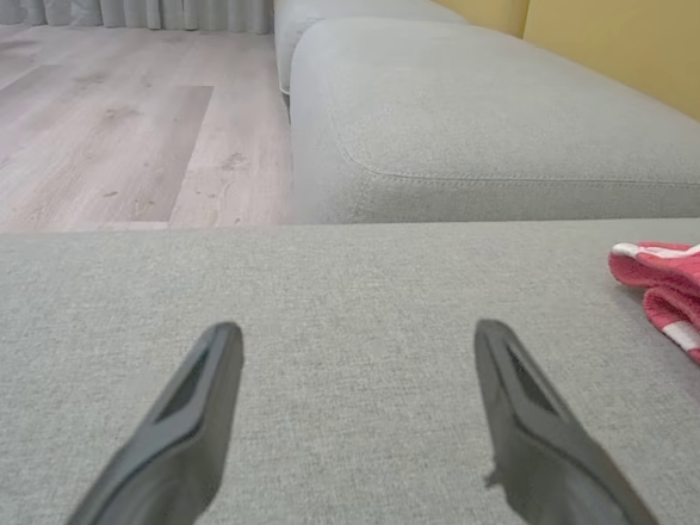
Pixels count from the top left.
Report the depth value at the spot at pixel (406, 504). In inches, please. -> 7.2
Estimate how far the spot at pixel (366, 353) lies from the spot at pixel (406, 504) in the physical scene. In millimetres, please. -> 78
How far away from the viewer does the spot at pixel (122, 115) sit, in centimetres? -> 184.7
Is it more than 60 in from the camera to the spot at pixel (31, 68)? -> Yes.
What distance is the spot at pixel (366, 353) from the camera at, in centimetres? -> 25.0
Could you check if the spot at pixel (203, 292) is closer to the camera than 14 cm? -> No.
